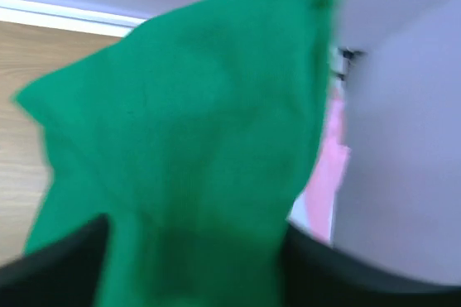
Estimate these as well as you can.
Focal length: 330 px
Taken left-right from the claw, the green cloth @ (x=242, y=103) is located 0.9 inches right.
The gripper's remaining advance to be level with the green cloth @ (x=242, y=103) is 1.3 inches.
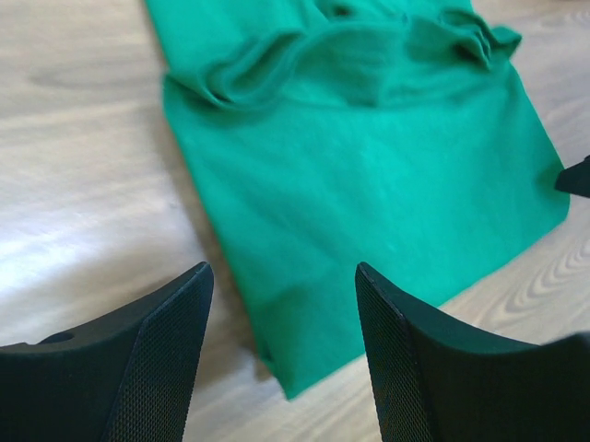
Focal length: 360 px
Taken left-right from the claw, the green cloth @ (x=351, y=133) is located 1.4 inches right.
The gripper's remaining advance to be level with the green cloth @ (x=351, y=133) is 3.0 inches.
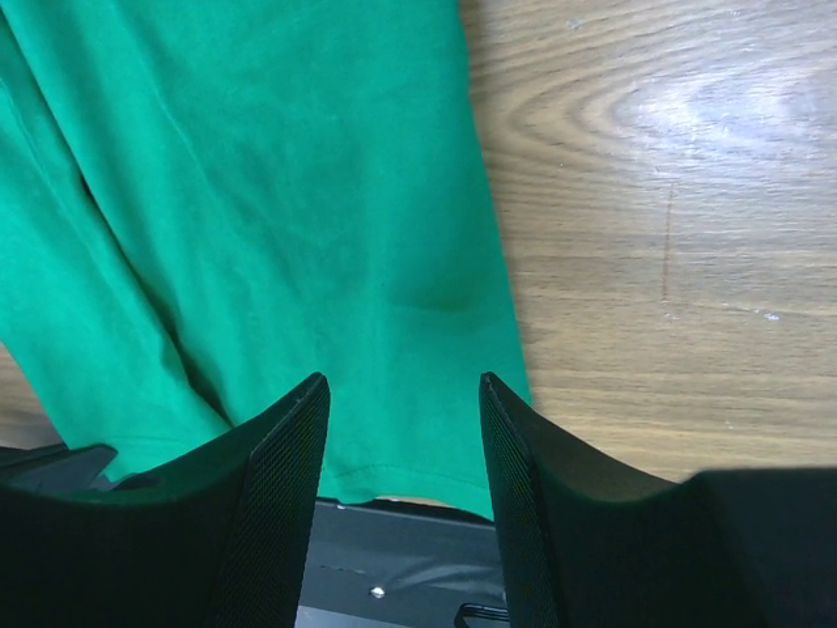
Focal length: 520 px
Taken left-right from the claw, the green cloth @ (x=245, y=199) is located 2.2 inches left.
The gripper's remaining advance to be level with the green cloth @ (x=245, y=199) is 2.6 inches.
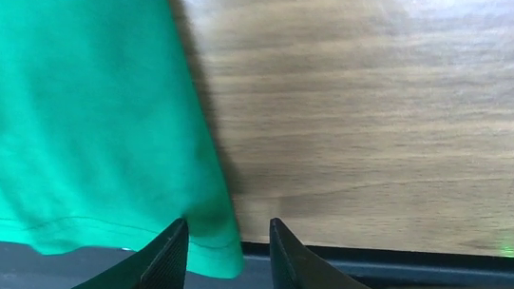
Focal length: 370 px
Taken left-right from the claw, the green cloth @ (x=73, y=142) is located 2.1 inches left.
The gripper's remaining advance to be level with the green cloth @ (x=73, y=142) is 0.6 inches.
